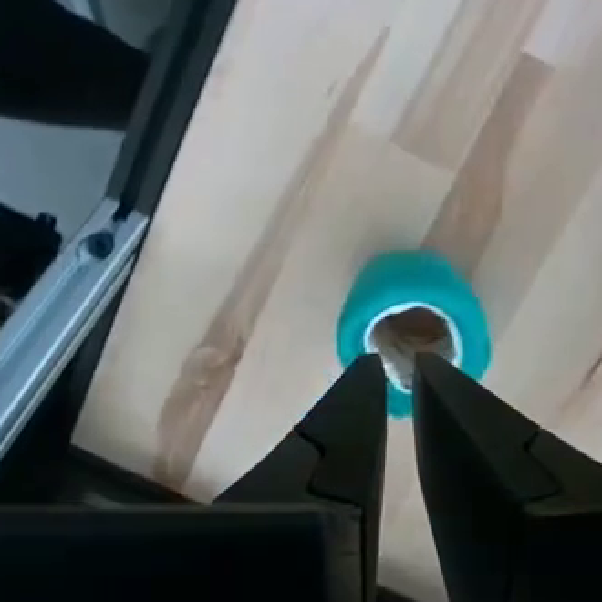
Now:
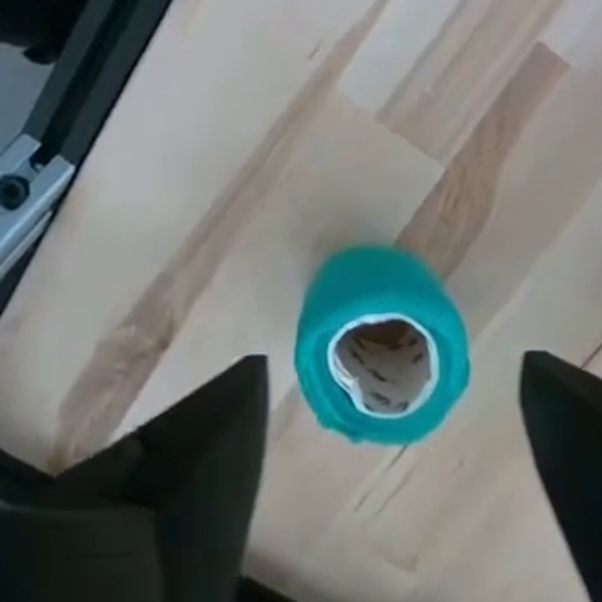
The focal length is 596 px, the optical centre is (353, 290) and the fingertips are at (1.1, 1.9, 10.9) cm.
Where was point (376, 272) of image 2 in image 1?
[401, 272]
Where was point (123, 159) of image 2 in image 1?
[186, 206]
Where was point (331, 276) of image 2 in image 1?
[367, 281]
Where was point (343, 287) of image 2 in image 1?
[372, 287]
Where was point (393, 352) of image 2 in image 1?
[432, 343]
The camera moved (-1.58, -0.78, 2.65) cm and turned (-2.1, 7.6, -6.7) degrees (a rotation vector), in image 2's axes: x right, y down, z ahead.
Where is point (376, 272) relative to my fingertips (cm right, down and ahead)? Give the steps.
Same point in image 1: (401, 272)
Lens distortion: small
Without the rotation = (401, 272) rotated by (2.1, -7.6, 6.7) degrees = (325, 251)
Disparity in x = 325 − 376 = -51 px
Pixels from centre = 325 − 353 = -28 px
Depth = (focal length × move right − pixels from centre × move ahead) ÷ disparity = (596 × (-1.58) − (-28) × 2.65) ÷ (-51) = (-941.68 − (-74.2)) ÷ (-51) = -867.48 ÷ (-51) = 17.0 cm
Right of the camera = (x − centre x) × depth ÷ focal length = (376 − 353) × 17.0 ÷ 596 = 0.7 cm
Down from the camera = (y − centre y) × depth ÷ focal length = (272 − 290) × 17.0 ÷ 596 = -0.5 cm
From the fingertips = (right, down, depth) − fingertips = (0.7, -0.5, 17.0) − (1.1, 1.9, 10.9) = (-0.4, -2.4, 6.1) cm
Between the fingers? no
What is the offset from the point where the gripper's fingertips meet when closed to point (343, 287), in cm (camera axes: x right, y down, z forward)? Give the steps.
Same point in image 1: (372, 287)
Lens distortion: small
Without the rotation = (372, 287) rotated by (2.1, -7.6, 6.7) degrees = (294, 263)
Disparity in x = 294 − 343 = -49 px
Pixels from centre = 294 − 353 = -59 px
Depth = (focal length × move right − pixels from centre × move ahead) ÷ disparity = (596 × (-1.58) − (-59) × 2.65) ÷ (-49) = (-941.68 − (-156.35)) ÷ (-49) = -785.33 ÷ (-49) = 16.0 cm
Right of the camera = (x − centre x) × depth ÷ focal length = (343 − 353) × 16.0 ÷ 596 = -0.3 cm
Down from the camera = (y − centre y) × depth ÷ focal length = (287 − 290) × 16.0 ÷ 596 = -0.1 cm
From the fingertips = (right, down, depth) − fingertips = (-0.3, -0.1, 16.0) − (1.1, 1.9, 10.9) = (-1.4, -2.0, 5.1) cm
Between the fingers? no
